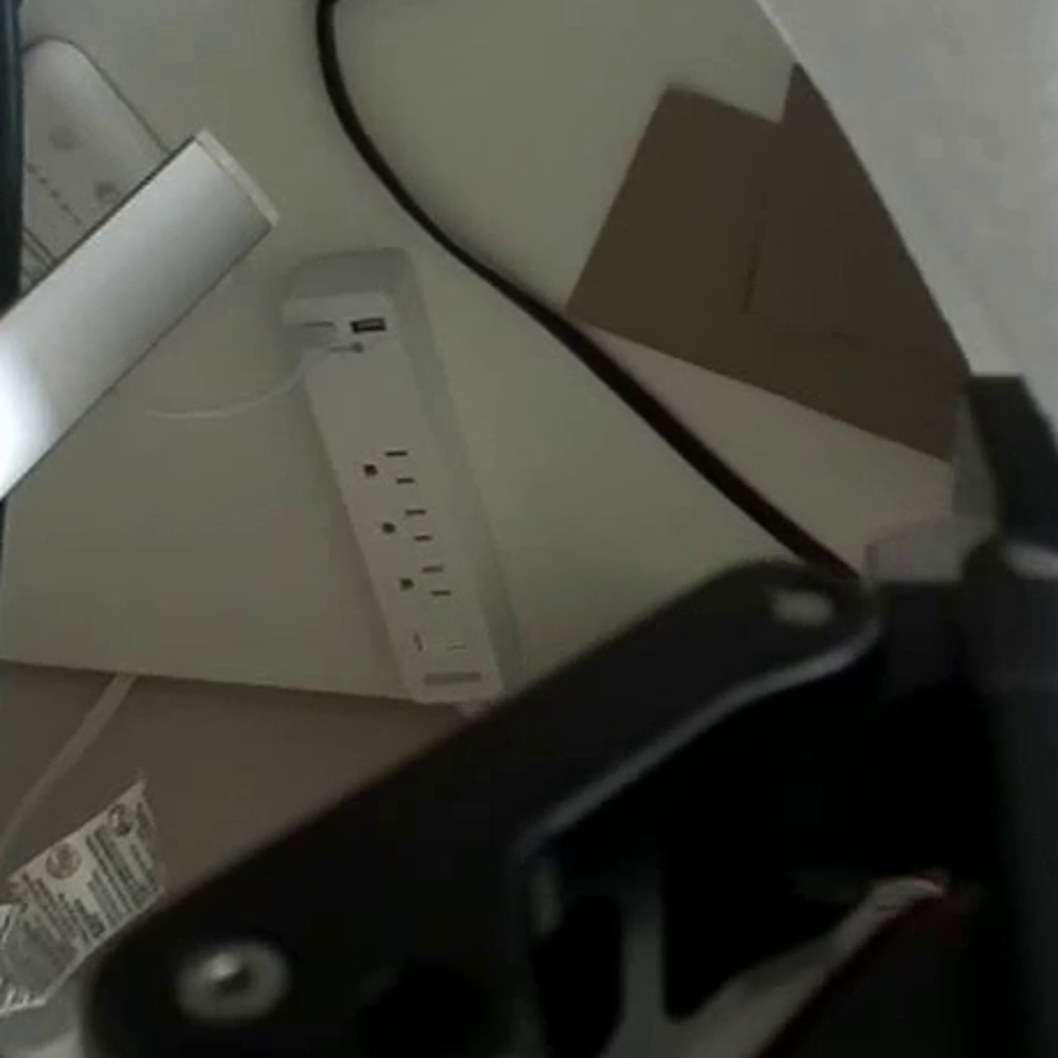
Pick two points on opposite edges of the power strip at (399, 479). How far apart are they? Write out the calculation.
Physical size ≈ 5.0 cm
Endpoints: (339, 498), (463, 461)
Apparent size = √((463 − 339)² + (498 − 461)²) = 129 px
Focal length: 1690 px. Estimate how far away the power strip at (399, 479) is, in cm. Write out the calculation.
Distance = focal length × physical size ÷ apparent size = 1690 × 5.0 ÷ 129 = 65.5 cm
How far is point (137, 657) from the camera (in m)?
0.74
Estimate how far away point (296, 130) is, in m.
0.61
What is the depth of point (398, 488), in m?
0.66
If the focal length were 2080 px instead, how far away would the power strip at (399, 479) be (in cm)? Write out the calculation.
Distance = focal length × physical size ÷ apparent size = 2080 × 5.0 ÷ 129 = 80.6 cm
